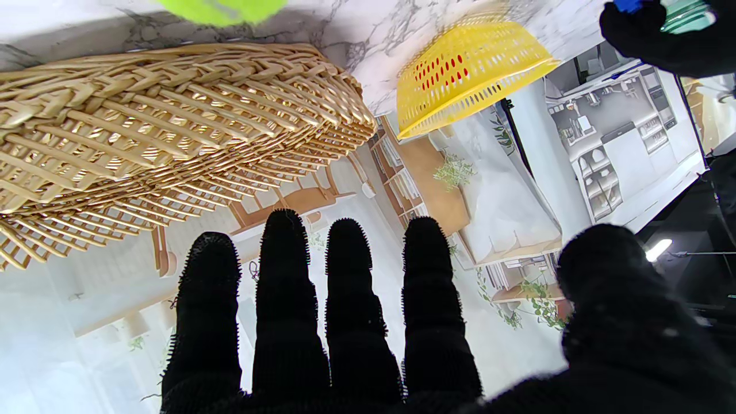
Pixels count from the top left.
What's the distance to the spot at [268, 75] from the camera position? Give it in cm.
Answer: I'd estimate 17.9cm.
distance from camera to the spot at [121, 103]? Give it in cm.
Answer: Somewhere near 14.6cm.
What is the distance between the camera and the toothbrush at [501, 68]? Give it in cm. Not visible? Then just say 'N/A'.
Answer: N/A
